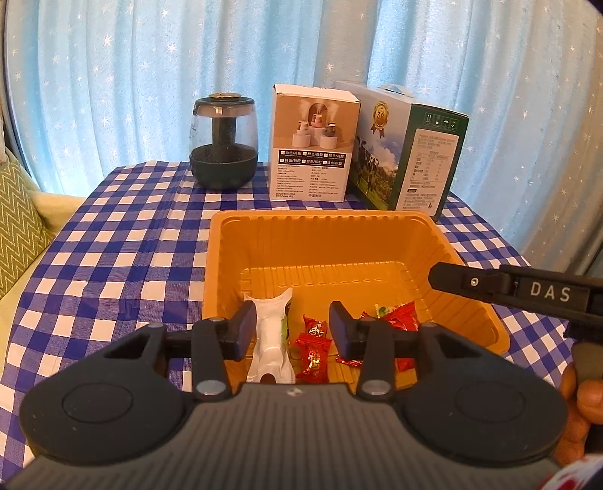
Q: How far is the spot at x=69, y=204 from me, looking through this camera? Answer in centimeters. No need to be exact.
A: The camera is 74 cm from the spot at x=69, y=204.
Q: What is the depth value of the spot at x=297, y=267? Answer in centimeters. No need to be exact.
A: 34 cm from the camera.
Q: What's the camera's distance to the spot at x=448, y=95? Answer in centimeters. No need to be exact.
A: Looks like 58 cm.
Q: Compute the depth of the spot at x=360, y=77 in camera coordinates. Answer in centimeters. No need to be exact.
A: Its depth is about 55 cm.
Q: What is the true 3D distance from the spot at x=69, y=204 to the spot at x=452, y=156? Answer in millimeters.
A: Around 1100 mm, point to point.
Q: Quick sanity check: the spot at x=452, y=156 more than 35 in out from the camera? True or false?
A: false
